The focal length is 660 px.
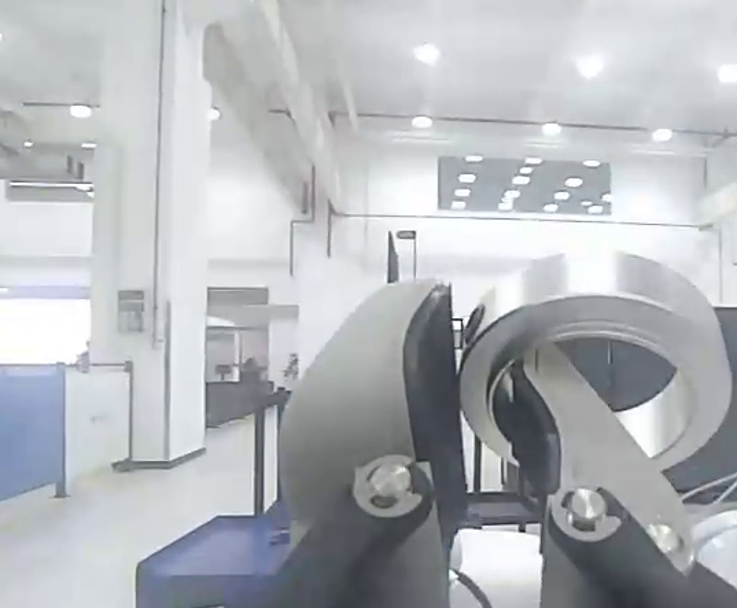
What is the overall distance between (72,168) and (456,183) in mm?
3993

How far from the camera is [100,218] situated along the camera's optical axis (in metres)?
6.447

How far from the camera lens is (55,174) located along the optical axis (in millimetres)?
6911

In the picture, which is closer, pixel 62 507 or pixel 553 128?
pixel 62 507

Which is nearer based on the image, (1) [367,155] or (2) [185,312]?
(2) [185,312]

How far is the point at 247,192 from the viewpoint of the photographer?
797.8 centimetres

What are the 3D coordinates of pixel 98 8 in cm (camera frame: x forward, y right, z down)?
(557.0, -206.6, -227.1)

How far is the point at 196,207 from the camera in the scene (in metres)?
6.834

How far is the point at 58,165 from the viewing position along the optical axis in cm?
693.3

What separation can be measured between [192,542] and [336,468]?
145.1cm

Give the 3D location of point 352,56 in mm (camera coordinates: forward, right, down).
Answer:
(6984, -154, -2515)

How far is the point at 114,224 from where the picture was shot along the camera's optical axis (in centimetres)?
644.0

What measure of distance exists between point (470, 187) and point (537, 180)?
81.2 centimetres

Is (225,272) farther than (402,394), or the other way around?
(225,272)

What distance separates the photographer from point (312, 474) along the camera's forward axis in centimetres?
11.0

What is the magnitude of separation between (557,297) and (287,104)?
300.47 inches

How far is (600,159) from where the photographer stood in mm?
7690
